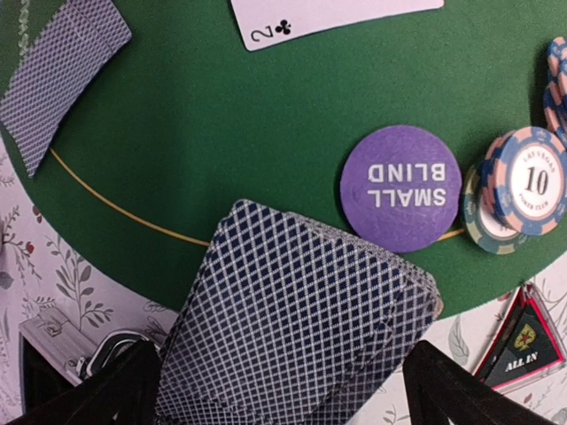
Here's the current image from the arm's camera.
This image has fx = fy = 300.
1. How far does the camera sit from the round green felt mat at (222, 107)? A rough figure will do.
0.11 m
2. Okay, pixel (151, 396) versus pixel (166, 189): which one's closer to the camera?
pixel (151, 396)
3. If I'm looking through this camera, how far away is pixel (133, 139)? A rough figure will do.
0.12 m
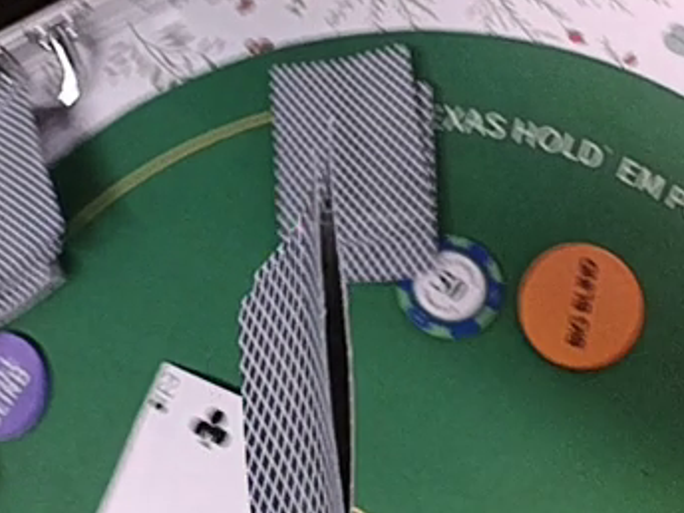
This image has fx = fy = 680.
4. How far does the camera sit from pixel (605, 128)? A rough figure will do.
0.27 m
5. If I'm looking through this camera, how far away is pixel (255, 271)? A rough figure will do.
0.27 m
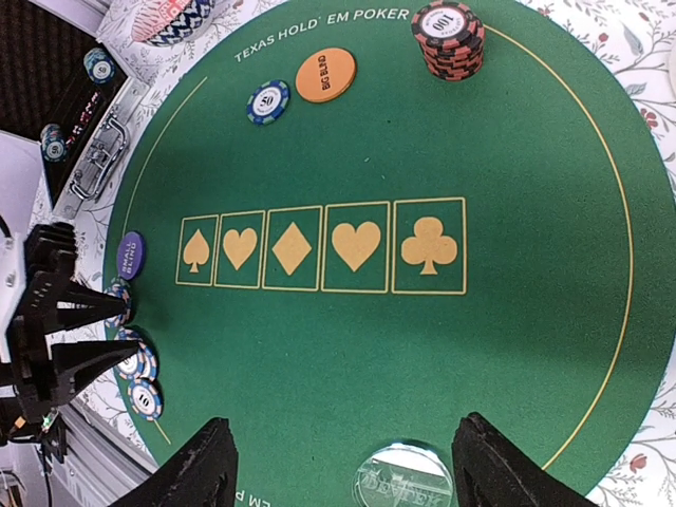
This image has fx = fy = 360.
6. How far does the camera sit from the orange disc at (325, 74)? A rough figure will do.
0.25 m
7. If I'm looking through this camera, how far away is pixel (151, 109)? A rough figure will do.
0.35 m
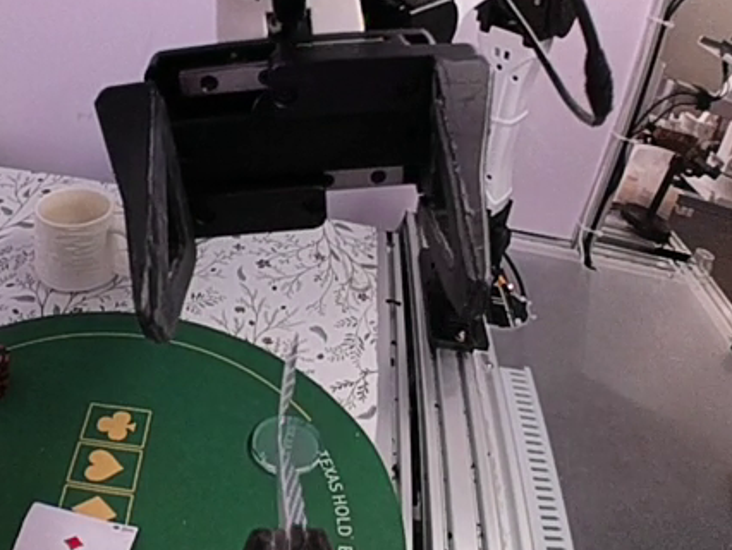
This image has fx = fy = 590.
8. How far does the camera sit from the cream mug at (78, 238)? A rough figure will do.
0.56 m
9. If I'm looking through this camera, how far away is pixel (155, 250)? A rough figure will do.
0.14 m
